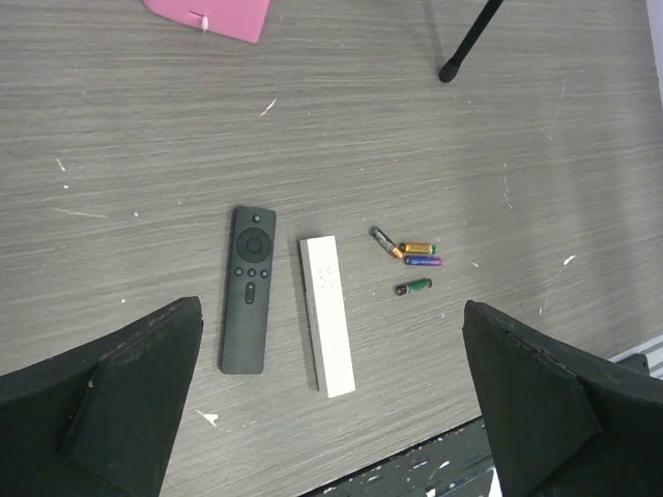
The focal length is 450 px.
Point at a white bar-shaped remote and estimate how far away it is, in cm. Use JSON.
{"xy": [324, 299], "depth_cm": 42.3}
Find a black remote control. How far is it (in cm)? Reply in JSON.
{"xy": [252, 249], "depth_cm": 40.7}
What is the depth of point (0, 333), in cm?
33.3
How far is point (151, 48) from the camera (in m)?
0.390
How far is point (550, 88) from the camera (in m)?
0.613
